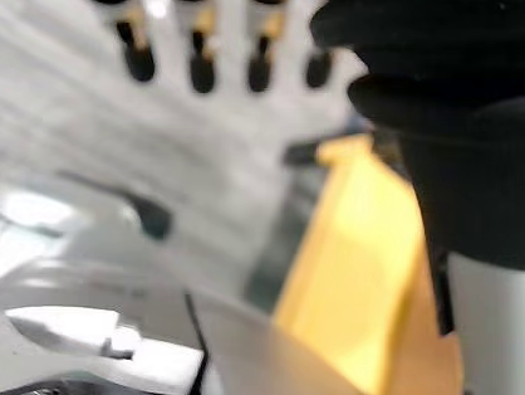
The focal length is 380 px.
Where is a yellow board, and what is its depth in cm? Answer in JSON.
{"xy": [349, 279], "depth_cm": 48.3}
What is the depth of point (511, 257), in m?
0.06
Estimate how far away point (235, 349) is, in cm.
10.6
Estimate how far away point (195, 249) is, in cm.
59.9
